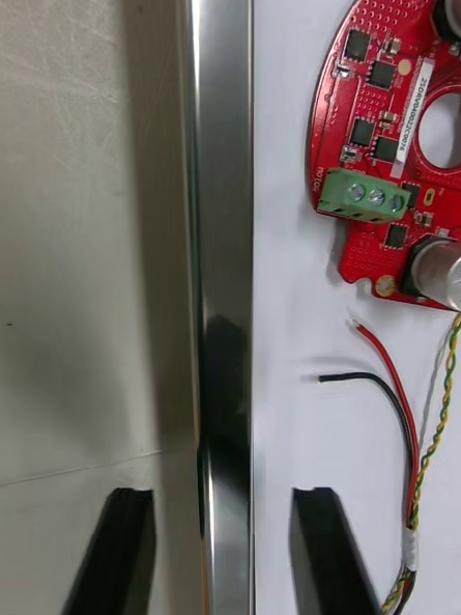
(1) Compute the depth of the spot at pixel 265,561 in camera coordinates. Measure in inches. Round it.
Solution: 6
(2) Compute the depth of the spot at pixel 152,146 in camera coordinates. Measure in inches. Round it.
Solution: 4
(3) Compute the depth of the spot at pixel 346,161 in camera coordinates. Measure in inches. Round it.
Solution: 4
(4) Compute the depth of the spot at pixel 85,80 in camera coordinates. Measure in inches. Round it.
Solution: 3
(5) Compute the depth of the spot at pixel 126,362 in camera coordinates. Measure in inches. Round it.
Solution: 4
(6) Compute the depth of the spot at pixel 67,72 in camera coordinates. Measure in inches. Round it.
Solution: 3
